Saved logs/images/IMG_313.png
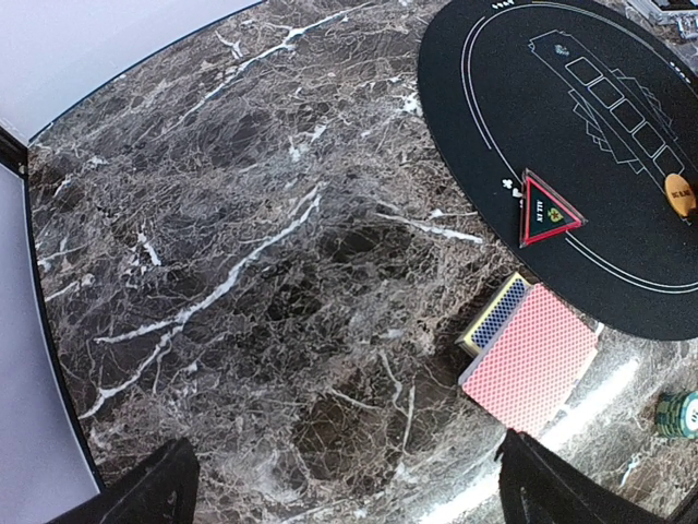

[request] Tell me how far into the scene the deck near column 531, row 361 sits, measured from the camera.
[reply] Approximately 21.4 centimetres.
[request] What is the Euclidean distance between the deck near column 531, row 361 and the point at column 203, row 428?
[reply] Approximately 23.5 centimetres.
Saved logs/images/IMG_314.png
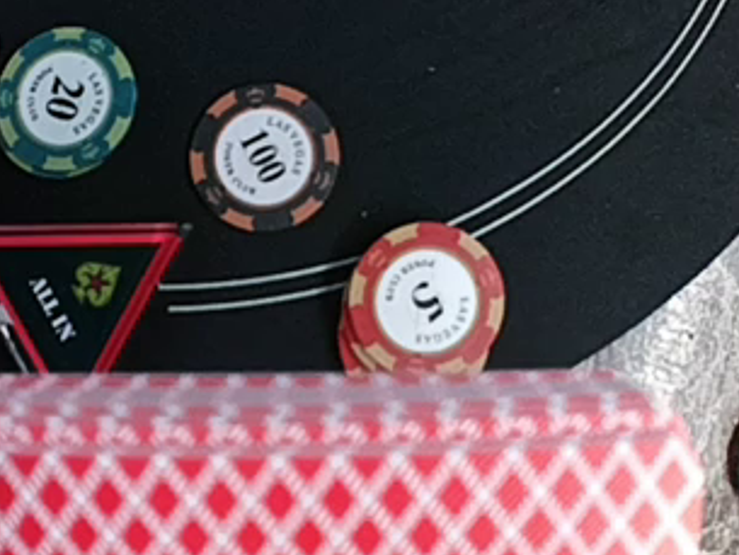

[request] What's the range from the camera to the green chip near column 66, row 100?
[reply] Approximately 20.8 centimetres.
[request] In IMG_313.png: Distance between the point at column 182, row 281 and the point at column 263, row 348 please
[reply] Approximately 8.7 centimetres.
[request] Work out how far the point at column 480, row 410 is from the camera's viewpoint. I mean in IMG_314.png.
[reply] Approximately 5.7 centimetres.
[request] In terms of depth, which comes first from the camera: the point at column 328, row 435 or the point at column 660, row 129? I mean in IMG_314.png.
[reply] The point at column 328, row 435.
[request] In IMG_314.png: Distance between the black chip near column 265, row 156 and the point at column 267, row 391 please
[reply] Approximately 16.4 centimetres.
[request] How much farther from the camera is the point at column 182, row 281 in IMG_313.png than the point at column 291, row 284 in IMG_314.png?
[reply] 5.9 centimetres.
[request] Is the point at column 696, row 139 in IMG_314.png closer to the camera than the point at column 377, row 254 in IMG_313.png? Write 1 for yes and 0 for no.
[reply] 1
